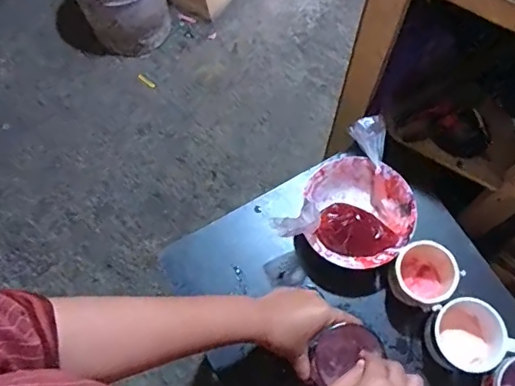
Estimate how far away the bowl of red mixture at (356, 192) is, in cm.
67.7
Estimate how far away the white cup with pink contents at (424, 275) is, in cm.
64.1
